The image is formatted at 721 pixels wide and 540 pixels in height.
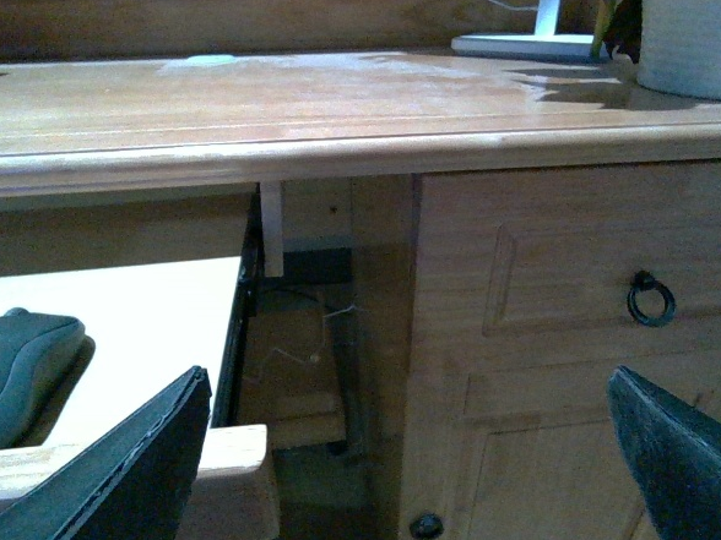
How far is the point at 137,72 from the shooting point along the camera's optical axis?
60.7 centimetres

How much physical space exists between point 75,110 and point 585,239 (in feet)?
1.44

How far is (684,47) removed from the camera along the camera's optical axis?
415 mm

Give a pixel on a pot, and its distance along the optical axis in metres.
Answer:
(701, 39), 0.403 metres

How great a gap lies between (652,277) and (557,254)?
0.307 feet

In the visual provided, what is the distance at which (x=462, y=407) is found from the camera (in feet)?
1.57

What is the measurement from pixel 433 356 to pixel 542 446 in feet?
0.67

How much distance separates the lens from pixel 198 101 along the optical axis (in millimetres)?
443

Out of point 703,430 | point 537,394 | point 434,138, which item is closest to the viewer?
point 703,430

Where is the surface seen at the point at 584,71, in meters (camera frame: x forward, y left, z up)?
(0.545, -0.251, 0.223)

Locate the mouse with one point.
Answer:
(15, 369)

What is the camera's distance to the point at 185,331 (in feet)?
0.88

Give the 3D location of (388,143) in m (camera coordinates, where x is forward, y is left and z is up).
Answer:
(0.325, -0.018, 0.084)

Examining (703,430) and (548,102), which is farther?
(548,102)

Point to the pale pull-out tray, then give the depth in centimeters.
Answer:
(133, 332), 26.7 centimeters

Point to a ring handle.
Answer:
(649, 298)

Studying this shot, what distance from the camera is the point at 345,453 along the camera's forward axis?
1068 mm

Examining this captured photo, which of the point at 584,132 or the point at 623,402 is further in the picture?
the point at 584,132

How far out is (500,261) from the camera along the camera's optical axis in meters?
0.39

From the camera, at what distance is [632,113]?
374 mm

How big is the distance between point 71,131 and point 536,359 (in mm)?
428
